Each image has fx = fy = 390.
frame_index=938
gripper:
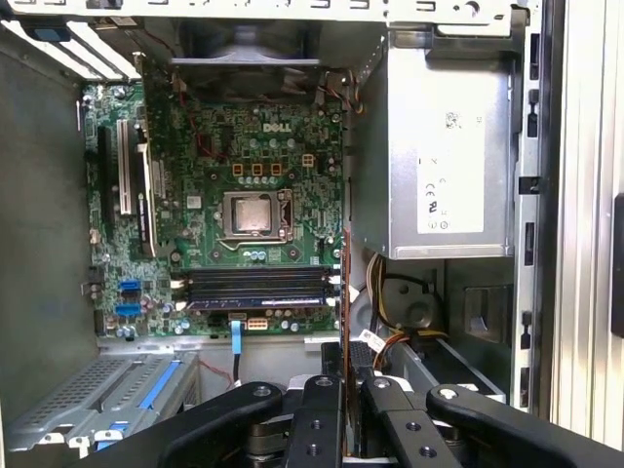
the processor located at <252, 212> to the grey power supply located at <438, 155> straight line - 7.6 in
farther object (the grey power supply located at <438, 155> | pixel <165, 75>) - pixel <165, 75>
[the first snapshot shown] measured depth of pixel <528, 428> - 3.4 in
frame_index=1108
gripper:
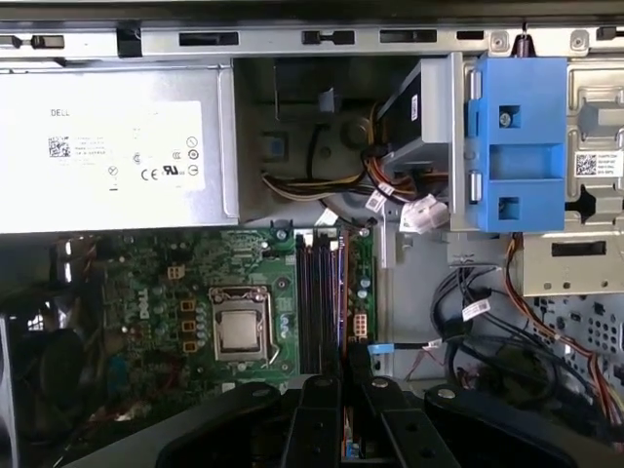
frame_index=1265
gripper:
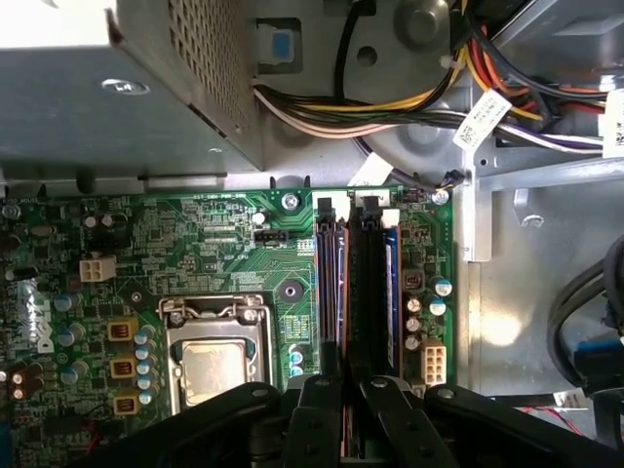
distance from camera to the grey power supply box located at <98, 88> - 2.2 in
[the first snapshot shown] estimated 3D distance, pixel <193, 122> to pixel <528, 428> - 14.1 in
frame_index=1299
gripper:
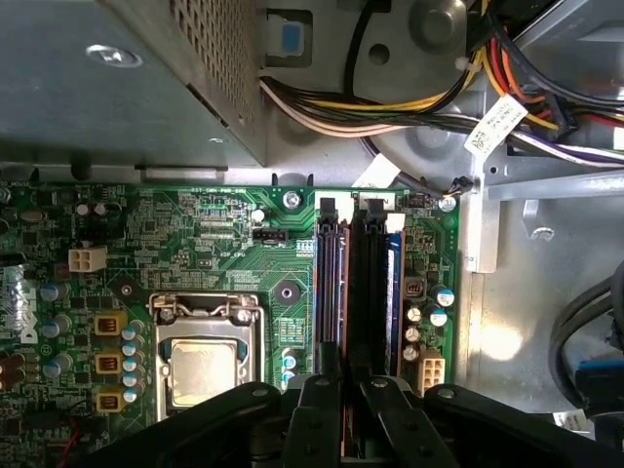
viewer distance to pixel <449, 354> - 7.3 in
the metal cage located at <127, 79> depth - 2.2 in
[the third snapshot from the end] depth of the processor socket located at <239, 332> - 13.2 in
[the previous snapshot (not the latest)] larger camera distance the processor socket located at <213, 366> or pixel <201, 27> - the processor socket located at <213, 366>
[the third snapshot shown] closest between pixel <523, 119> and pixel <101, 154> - pixel <101, 154>
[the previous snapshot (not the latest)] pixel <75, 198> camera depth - 7.2 in
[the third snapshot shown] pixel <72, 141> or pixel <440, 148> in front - pixel <72, 141>
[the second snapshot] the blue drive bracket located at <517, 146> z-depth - 7.3 in
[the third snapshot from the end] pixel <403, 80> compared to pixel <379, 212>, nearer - pixel <403, 80>
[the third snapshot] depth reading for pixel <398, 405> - 4.0 in
